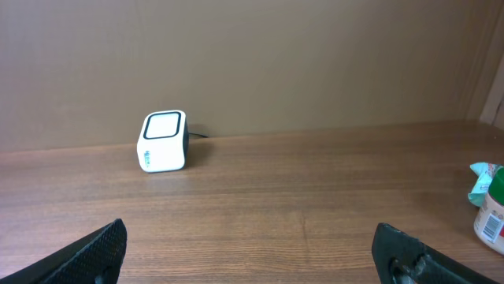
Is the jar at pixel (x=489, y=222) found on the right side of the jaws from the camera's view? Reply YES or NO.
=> YES
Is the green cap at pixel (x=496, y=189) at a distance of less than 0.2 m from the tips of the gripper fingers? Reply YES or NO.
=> NO
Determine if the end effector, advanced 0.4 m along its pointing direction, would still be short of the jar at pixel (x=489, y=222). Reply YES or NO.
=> NO
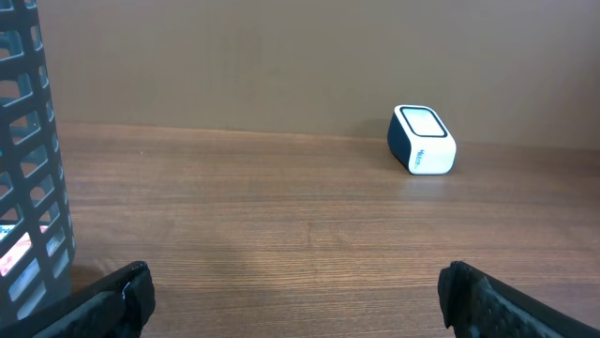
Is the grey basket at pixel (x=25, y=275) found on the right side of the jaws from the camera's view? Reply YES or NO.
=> NO
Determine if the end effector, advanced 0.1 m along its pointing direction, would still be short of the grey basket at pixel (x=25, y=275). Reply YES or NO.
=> NO
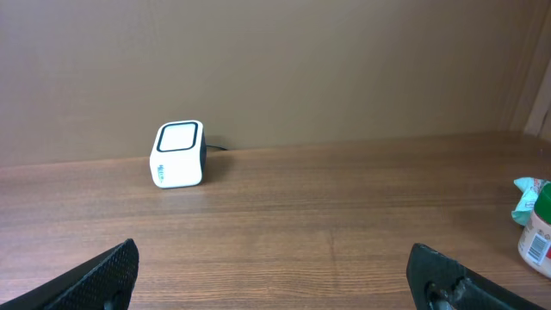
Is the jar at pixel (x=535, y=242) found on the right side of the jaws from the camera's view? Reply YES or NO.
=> YES
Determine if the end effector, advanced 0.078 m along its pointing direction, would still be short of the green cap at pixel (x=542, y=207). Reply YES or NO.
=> YES
